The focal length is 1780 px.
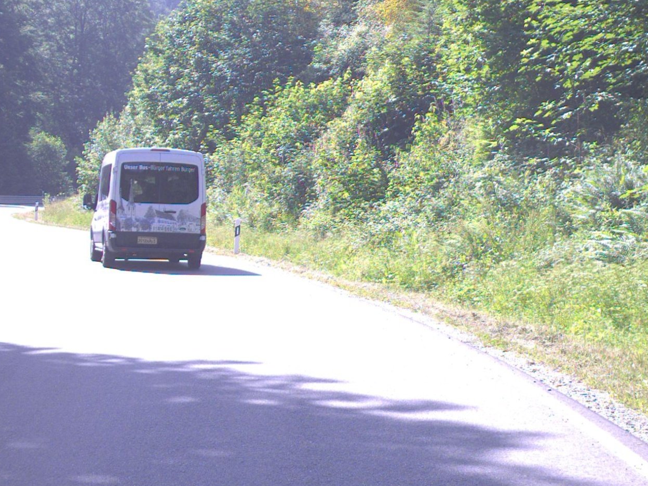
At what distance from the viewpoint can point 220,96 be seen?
76447 mm

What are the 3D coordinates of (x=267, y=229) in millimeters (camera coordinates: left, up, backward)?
(1647, 385, -52325)

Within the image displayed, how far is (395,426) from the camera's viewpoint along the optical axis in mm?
11939

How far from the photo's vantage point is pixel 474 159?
3890 centimetres

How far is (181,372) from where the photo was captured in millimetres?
15419

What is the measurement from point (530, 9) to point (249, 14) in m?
37.1

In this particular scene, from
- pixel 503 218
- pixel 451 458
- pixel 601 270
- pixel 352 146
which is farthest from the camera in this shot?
pixel 352 146

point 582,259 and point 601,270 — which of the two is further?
point 582,259

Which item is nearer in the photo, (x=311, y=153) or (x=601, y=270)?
(x=601, y=270)

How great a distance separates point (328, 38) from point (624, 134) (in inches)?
1657

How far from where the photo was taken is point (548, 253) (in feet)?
95.8

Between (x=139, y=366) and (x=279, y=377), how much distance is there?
153 centimetres

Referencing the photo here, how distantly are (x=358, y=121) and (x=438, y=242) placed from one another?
15.7m

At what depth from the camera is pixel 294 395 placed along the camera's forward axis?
13674 millimetres

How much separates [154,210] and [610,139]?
9.31m

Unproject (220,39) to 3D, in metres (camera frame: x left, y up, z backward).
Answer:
(4.41, 8.60, -75.76)

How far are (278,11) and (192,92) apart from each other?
6967mm

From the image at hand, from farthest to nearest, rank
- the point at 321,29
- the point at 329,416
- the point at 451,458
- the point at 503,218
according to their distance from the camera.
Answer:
the point at 321,29
the point at 503,218
the point at 329,416
the point at 451,458

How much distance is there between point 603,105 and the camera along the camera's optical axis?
109ft

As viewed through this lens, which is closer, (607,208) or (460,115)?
(607,208)

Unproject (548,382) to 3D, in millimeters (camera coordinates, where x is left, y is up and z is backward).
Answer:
(-1871, -1159, -14820)

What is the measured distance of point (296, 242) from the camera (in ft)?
157

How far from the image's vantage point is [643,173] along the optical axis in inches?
1140
